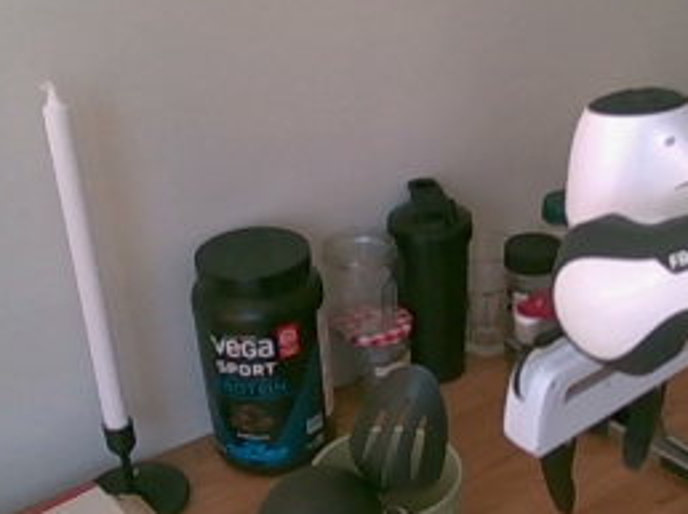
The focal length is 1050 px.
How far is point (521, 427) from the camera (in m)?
0.782
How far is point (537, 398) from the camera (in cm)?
76.1
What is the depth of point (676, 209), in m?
0.642
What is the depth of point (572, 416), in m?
0.795
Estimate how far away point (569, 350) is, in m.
0.773
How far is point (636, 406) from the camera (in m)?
0.889
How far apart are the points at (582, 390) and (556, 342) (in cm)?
5.0
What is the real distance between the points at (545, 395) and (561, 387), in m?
0.016
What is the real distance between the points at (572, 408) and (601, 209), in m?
0.160
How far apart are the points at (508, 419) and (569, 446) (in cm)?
6.3
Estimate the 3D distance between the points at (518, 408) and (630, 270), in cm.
20.7
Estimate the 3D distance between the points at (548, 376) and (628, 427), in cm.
18.2
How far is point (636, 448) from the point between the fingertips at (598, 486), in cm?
4.6
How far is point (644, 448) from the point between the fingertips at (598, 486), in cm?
5.0
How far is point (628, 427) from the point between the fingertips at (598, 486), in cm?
5.6
